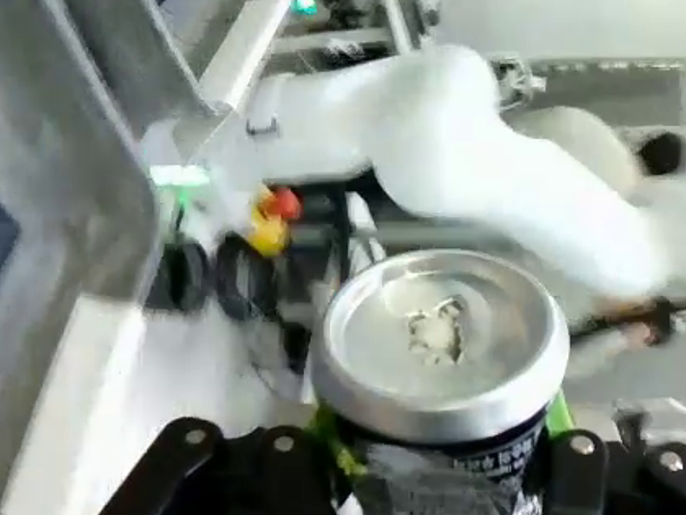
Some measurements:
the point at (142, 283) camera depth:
28.4 centimetres.
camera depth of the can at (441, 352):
11.3 centimetres.
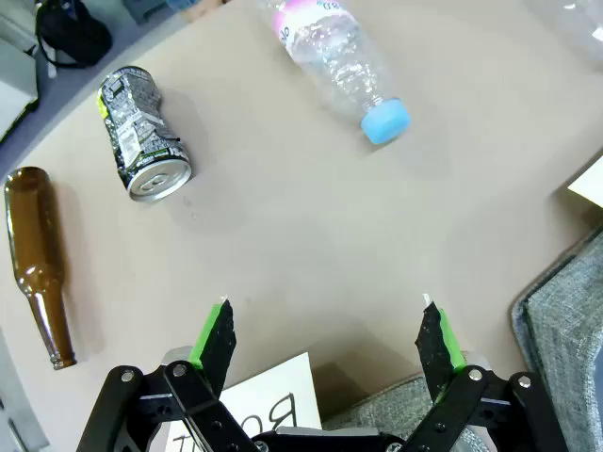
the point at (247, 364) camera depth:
22.0 centimetres.
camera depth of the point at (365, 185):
23.6 centimetres.
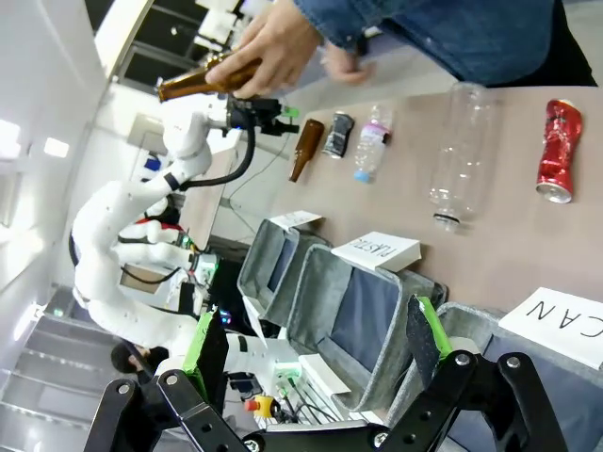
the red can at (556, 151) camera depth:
33.7 centimetres.
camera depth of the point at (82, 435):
235.3 centimetres.
